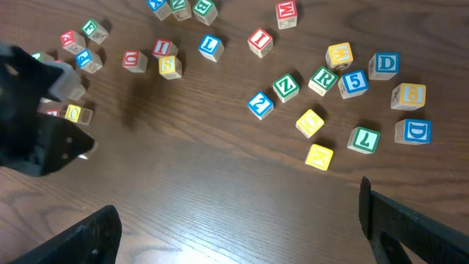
Check whether the block at 407,98 lies right of the TCP.
Answer: Yes
Should the hand be moved left or right to match up with the yellow cube at 319,155?
Answer: right
What distance separates the block at 407,98 from the camera? Report lengths in cm.
Answer: 33
